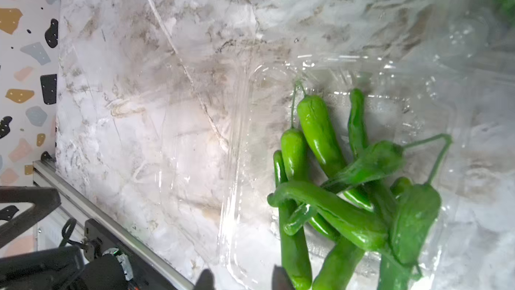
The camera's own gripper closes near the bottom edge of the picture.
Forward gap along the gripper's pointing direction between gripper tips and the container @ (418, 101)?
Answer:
10.6 cm
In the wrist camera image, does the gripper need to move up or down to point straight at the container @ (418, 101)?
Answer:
Up
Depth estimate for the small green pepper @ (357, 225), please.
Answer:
13.3 cm
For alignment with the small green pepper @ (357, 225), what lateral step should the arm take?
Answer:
6.0 cm to the right
